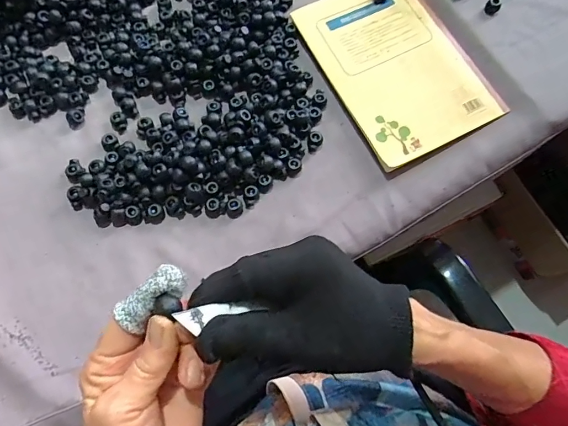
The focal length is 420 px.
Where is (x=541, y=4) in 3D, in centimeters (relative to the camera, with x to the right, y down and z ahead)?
(27.8, -22.6, 44.7)

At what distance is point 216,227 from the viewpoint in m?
0.396

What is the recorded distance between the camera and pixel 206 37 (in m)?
0.427

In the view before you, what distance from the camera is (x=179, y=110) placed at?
0.417 m

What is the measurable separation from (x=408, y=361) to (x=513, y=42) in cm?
37.2

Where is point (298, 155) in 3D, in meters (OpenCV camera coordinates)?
(0.014, -0.057, 0.412)

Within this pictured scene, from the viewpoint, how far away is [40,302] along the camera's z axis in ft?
1.217

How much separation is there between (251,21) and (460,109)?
235 millimetres

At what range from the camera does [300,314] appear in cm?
22.9

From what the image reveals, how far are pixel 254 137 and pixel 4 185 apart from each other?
24.4 centimetres

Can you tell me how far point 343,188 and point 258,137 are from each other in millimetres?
96

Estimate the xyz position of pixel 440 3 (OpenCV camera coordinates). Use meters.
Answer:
(0.173, -0.232, 0.455)

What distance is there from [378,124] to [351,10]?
5.63 inches

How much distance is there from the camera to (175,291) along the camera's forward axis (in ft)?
0.778

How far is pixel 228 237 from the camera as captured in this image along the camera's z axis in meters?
0.392

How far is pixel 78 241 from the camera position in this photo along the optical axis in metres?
0.388

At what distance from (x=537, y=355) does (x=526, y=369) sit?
1.5 cm

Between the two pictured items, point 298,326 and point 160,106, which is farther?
point 160,106

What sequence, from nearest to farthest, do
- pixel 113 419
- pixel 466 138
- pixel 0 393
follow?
1. pixel 113 419
2. pixel 0 393
3. pixel 466 138

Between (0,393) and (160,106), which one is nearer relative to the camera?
(0,393)

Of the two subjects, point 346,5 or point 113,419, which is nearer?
point 113,419

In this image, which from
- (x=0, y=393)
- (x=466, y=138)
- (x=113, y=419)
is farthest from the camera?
(x=466, y=138)

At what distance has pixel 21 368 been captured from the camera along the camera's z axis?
353mm
